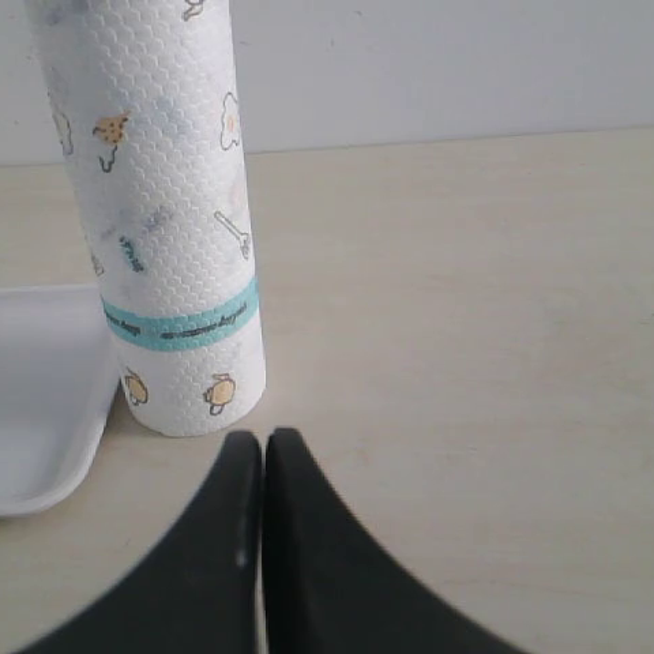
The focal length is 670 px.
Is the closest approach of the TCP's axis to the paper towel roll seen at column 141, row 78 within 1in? nope
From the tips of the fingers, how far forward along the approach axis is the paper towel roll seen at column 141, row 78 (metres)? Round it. 0.17
